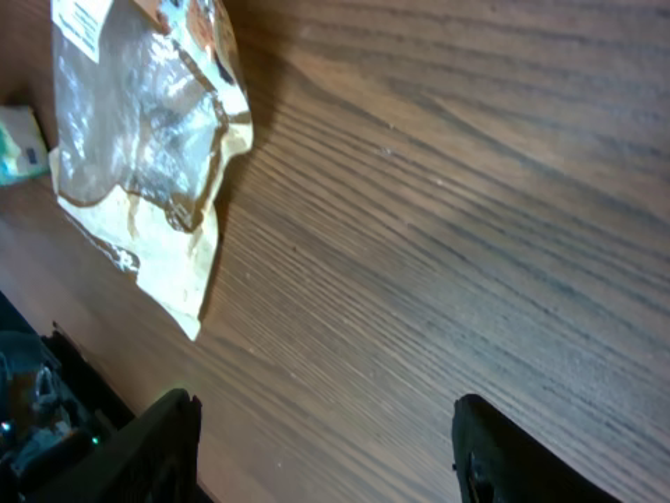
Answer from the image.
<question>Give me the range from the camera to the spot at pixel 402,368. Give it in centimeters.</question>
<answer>Around 19.6 cm.</answer>
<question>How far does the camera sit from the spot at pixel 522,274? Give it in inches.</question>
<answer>Around 5.8 in.</answer>
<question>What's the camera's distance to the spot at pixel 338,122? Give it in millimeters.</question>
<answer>Around 174 mm.</answer>
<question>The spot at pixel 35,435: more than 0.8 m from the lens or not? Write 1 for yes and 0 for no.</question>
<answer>0</answer>
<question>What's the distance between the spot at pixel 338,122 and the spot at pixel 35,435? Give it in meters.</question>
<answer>Around 0.436 m.</answer>
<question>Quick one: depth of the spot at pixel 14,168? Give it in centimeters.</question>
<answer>Around 34.1 cm.</answer>
